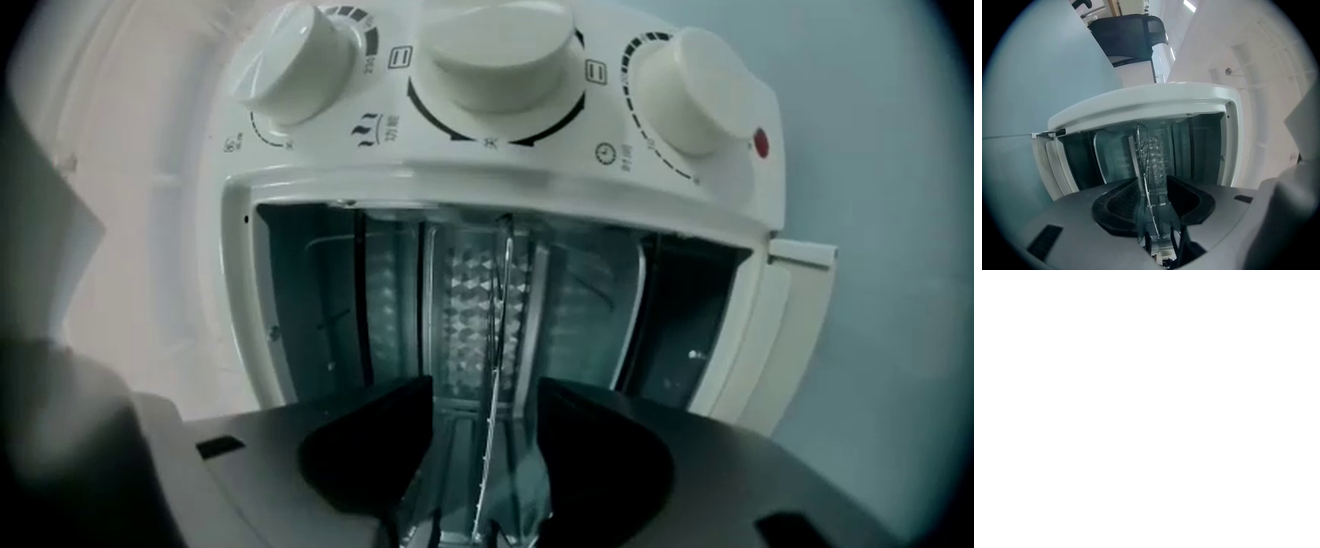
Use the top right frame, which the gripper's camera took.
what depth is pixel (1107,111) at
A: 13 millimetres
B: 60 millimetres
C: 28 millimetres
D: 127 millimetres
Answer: B
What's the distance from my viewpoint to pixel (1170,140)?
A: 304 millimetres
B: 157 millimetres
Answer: A
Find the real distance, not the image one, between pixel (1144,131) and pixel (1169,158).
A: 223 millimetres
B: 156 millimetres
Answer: B
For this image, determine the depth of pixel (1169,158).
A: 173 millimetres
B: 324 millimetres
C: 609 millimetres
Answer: B
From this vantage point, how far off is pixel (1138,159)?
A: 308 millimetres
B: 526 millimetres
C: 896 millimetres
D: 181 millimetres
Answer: A
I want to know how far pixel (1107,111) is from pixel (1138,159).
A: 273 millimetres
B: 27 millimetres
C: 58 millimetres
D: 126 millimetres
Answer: A
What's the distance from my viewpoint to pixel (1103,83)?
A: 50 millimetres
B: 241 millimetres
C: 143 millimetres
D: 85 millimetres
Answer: B
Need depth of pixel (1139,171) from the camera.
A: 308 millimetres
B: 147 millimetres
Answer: A
